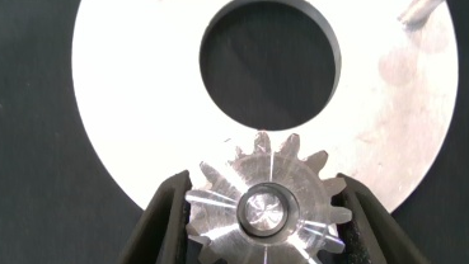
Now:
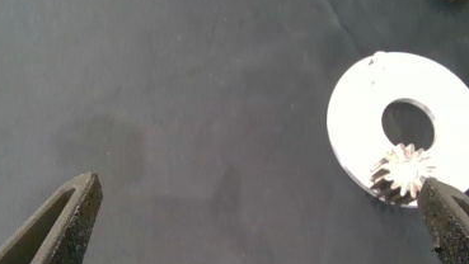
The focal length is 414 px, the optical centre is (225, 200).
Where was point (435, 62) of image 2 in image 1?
out of view
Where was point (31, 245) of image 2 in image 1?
on the gripper
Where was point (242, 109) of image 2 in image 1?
out of view
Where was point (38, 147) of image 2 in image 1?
out of view
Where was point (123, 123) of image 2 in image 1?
out of view
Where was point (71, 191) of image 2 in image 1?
on the gripper
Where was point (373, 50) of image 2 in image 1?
out of view
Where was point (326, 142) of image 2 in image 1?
[98, 163]
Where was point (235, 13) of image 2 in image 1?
out of view
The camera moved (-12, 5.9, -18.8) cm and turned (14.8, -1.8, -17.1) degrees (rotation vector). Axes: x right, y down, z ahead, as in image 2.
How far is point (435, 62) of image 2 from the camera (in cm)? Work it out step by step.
Match in image 1: out of view, so can't triangulate
Depth by eye ≈ 35.9 cm
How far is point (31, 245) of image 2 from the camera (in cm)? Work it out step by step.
Match in image 1: it moves with the camera, so can't triangulate
Depth by eye ≈ 9.2 cm
